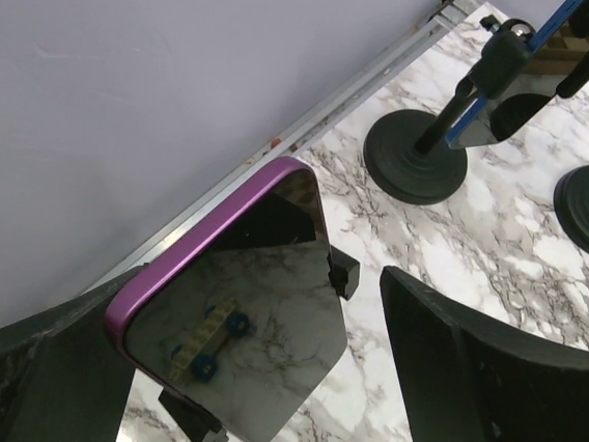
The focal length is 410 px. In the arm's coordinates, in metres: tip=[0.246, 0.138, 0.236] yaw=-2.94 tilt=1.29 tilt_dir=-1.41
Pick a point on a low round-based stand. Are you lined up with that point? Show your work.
Low round-based stand: pixel (584, 192)
Spot straight below the gripper: (266, 277)
Gap right in the image ≈ 0.358 m
Gap up in the image ≈ 0.162 m
Image right, in the arm's axes = (cos(yaw), sin(yaw)) = (cos(-2.94), sin(-2.94)) = (-0.980, -0.200)
Image up, in the arm's axes = (-sin(yaw), cos(yaw)) = (0.200, -0.980)
Move = gap right · image right + gap up · image up = 0.358 · (-0.980, -0.200) + 0.162 · (0.200, -0.980) = (-0.318, -0.230) m
Goal = tip + move = (0.246, 0.138) + (-0.318, -0.230) = (-0.072, -0.092) m
Distance to move = √((-0.318)² + (-0.230)²) = 0.392 m
Lined up (within 0.02 m)? 0.392 ≥ 0.02, so no
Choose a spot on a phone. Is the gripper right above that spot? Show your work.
Phone: pixel (492, 121)
Spot straight below the gripper: (266, 277)
Gap right in the image ≈ 0.170 m
Gap up in the image ≈ 0.145 m
Image right, in the arm's axes = (cos(yaw), sin(yaw)) = (cos(-2.94), sin(-2.94)) = (-0.980, -0.200)
Image up, in the arm's axes = (-sin(yaw), cos(yaw)) = (0.200, -0.980)
Move = gap right · image right + gap up · image up = 0.170 · (-0.980, -0.200) + 0.145 · (0.200, -0.980) = (-0.138, -0.176) m
Goal = tip + move = (0.246, 0.138) + (-0.138, -0.176) = (0.108, -0.038) m
Distance to move = √((-0.138)² + (-0.176)²) = 0.224 m
Lined up (within 0.02 m)? 0.224 ≥ 0.02, so no
